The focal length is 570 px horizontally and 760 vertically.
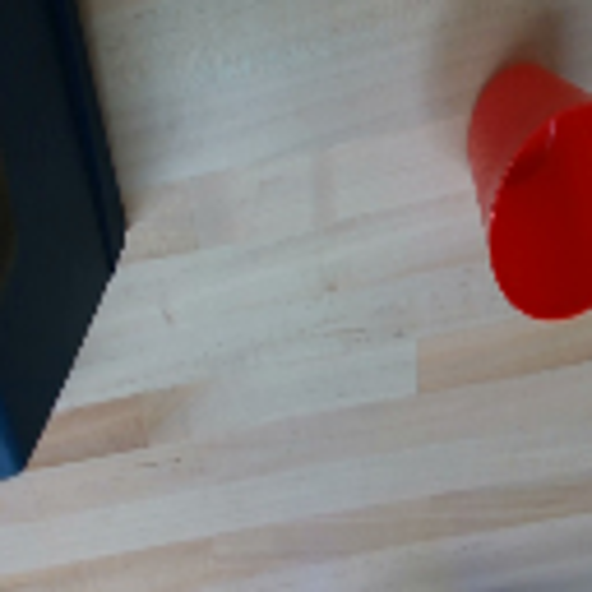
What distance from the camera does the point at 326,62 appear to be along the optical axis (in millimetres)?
301

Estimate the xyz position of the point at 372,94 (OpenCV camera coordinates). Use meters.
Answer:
(0.040, -0.080, 0.306)

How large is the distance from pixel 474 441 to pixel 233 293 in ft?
0.577

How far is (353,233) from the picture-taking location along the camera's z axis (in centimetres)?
32.9

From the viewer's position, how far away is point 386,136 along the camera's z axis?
0.313m

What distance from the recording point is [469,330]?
350 mm

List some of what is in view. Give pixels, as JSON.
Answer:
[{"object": "red cup", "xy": [538, 191]}]

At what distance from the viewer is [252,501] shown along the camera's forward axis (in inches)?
15.72

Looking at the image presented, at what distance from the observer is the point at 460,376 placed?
362 mm

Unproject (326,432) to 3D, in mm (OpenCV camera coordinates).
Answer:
(19, 69, 378)

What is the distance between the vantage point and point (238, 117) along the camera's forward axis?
0.309m

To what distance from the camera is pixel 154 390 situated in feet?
1.195

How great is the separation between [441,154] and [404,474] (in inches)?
6.61

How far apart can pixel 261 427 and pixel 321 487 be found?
0.186 feet

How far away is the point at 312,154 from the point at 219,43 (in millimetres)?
65
